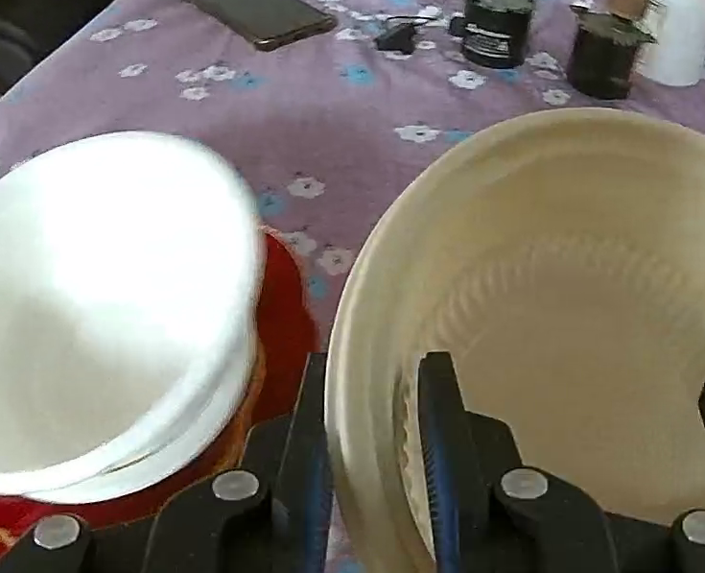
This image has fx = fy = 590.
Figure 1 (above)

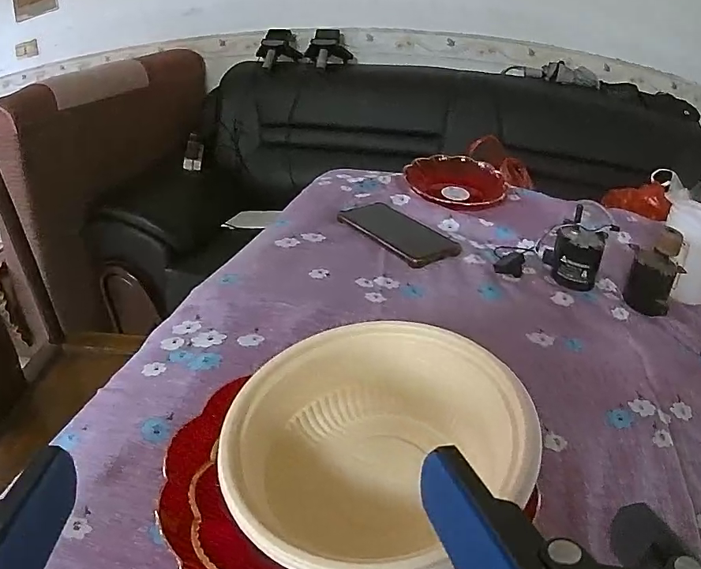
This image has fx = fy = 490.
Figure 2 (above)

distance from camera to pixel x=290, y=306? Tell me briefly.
Around 43.7 cm.
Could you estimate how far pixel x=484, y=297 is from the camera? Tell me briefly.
48.2 cm or so.
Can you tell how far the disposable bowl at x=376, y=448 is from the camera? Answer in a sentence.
It's 25.4 cm away.
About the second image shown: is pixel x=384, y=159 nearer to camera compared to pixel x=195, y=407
no
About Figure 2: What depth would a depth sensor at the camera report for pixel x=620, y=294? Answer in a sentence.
It's 50.2 cm away.
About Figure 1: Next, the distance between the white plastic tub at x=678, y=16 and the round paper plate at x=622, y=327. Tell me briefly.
Looks like 38.8 cm.
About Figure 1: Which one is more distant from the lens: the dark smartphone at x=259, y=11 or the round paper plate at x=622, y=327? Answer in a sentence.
The dark smartphone is further away.
